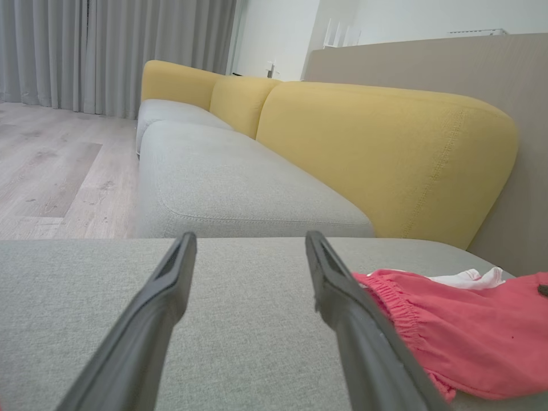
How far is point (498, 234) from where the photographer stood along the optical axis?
2.684 feet

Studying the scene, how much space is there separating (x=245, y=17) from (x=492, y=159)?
2.858 metres

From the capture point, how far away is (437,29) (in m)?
1.322

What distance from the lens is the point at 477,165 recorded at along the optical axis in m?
0.704

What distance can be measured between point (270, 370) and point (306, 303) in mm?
92

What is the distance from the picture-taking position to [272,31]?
7.243 ft

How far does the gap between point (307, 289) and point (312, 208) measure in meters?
0.380

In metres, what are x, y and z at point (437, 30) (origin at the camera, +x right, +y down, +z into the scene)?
(0.738, -0.792, 1.326)

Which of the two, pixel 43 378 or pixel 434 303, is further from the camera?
pixel 434 303

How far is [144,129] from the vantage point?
4.889 feet

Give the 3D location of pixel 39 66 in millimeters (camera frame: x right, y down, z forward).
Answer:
(-2325, -1392, 2547)

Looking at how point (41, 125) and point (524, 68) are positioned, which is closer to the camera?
point (524, 68)

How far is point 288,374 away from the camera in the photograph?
0.648 ft

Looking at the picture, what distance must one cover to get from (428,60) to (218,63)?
2738 millimetres

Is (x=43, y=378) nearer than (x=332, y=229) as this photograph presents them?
Yes

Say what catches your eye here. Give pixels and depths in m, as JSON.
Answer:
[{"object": "garment", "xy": [483, 325], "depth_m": 0.256}]

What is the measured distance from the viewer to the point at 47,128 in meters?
1.989

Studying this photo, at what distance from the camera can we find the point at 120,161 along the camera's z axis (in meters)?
1.661
